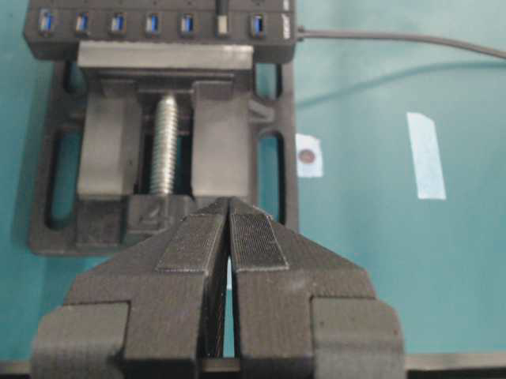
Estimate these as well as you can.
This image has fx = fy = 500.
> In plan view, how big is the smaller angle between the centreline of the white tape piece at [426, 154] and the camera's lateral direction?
around 89 degrees
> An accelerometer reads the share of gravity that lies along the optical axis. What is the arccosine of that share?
around 21 degrees
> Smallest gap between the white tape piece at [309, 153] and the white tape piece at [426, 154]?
around 5.9 centimeters
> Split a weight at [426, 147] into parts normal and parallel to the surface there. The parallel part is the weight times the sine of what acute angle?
around 0 degrees
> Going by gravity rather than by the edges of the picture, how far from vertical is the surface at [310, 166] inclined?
around 89 degrees
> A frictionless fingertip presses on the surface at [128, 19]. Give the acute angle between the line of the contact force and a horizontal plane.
around 88 degrees
